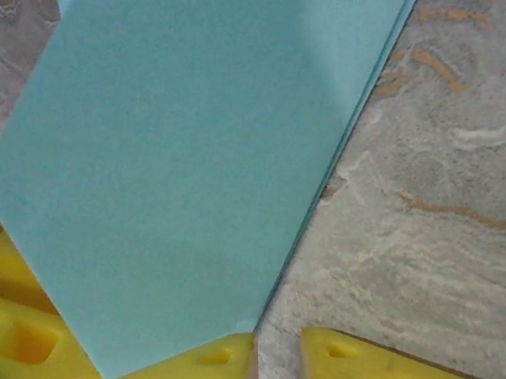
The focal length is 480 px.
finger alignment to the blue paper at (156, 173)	left 3 cm, then up 3 cm
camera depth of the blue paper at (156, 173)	10 cm
